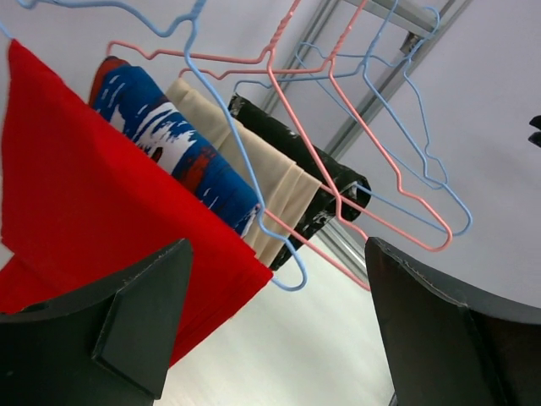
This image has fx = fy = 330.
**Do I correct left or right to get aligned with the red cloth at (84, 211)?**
In this image, the red cloth at (84, 211) sits on the gripper's left.

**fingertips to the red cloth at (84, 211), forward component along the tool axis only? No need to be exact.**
To be level with the red cloth at (84, 211), the gripper must still advance 11 centimetres.

